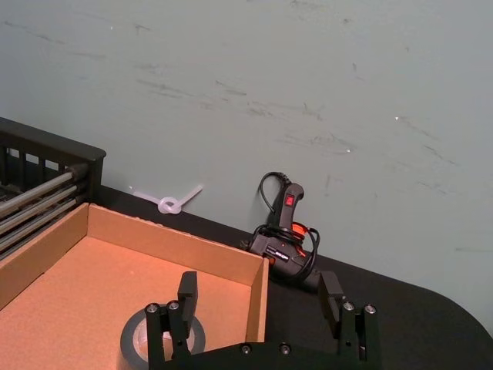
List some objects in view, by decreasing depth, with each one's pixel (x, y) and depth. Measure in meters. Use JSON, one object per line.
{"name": "white cable tie", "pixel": [167, 204], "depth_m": 0.413}
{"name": "black heat gun", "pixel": [280, 240], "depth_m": 0.339}
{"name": "black metal rack", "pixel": [44, 175], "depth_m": 0.324}
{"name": "cardboard box", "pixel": [68, 296], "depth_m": 0.254}

